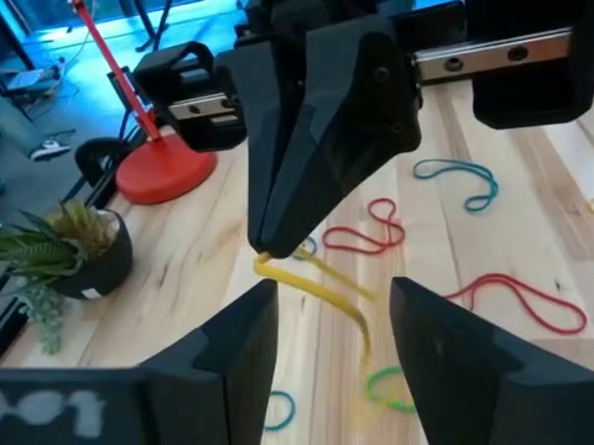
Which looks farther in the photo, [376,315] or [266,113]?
[376,315]

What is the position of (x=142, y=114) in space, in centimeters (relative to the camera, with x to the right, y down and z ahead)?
(-21.5, -15.1, 56.1)

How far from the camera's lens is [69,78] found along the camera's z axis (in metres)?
4.341

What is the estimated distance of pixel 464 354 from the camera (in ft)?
0.221

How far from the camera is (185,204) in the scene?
53.7cm

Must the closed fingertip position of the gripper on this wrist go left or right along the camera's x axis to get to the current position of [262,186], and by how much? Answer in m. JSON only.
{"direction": "left", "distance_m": 0.022}

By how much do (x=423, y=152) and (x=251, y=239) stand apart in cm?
42.7

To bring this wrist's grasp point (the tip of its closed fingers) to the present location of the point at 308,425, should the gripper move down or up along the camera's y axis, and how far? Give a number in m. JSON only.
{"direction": "down", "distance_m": 0.128}

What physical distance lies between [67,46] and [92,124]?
2.132 m

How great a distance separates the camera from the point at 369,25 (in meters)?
0.127

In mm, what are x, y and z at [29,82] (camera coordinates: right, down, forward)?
(-2719, -1426, 4074)

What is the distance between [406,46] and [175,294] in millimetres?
348

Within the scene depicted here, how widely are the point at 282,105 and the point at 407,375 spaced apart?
0.099 metres

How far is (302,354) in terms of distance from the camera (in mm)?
334

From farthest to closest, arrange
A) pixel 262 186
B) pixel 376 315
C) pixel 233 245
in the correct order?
pixel 233 245 > pixel 376 315 > pixel 262 186

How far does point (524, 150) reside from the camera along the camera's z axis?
1.522 ft

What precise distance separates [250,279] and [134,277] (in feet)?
0.467

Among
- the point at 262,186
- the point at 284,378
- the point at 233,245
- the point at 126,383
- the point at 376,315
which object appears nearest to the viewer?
the point at 126,383

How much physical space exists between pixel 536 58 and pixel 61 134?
149.86 inches

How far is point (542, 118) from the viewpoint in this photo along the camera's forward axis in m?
0.145

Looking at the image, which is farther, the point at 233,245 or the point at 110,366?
the point at 233,245

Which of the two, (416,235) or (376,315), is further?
(416,235)

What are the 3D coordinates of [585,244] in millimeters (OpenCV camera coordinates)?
(257, 19, 351)

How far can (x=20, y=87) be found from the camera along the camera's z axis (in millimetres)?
4003

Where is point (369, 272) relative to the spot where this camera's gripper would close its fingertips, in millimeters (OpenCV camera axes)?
(58, 28, 273)

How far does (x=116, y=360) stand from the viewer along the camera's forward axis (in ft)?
1.218

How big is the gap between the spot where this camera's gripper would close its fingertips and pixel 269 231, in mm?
30
